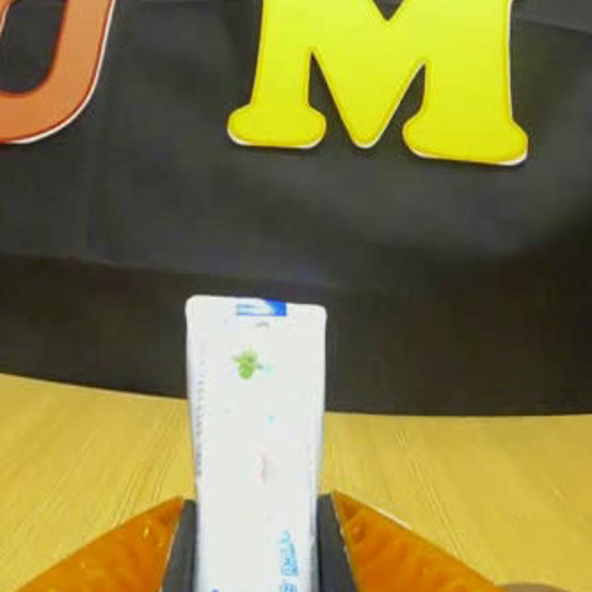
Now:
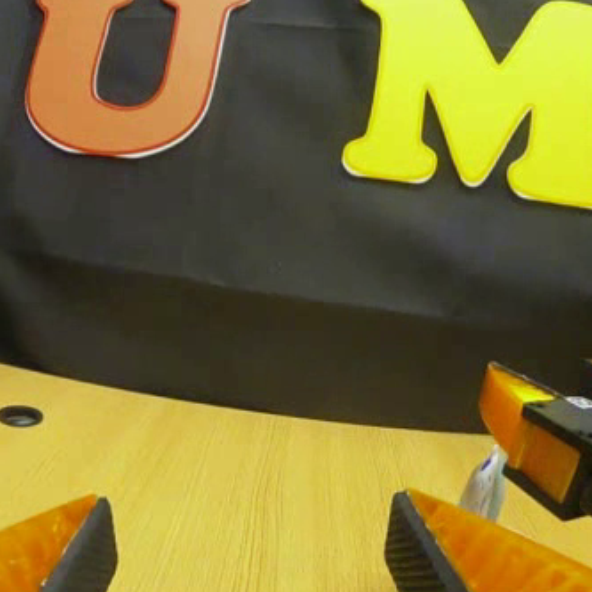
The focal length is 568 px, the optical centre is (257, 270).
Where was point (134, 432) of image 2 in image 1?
[27, 417]
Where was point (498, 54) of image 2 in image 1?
[387, 10]
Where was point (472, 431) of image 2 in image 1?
[377, 411]
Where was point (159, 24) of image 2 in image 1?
[50, 11]
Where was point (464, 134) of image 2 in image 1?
[354, 94]
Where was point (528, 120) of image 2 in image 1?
[422, 75]
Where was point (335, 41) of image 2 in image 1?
[220, 13]
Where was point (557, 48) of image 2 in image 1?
[450, 1]
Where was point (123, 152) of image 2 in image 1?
[15, 138]
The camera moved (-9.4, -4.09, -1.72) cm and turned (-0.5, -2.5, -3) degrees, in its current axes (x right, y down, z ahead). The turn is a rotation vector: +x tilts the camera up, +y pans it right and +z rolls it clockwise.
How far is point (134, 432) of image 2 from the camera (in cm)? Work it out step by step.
Match in image 1: (27, 417)
Lens distortion: too large to triangulate
Depth ≈ 55.5 cm
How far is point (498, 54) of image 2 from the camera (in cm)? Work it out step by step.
Match in image 1: (387, 10)
Lens distortion: too large to triangulate
Depth ≈ 59.1 cm
